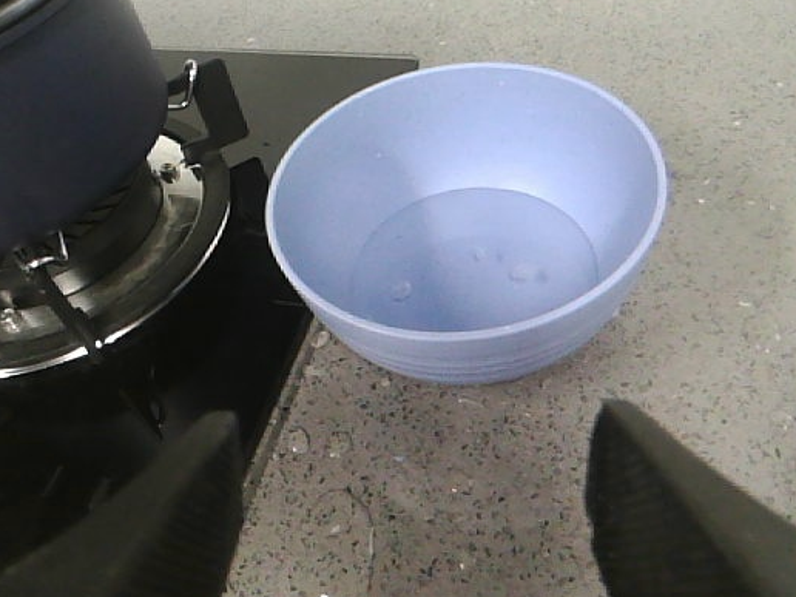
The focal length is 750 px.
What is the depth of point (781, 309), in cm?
30.9
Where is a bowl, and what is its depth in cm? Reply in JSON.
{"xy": [465, 216], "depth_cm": 34.7}
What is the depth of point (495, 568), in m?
0.26
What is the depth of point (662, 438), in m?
0.10
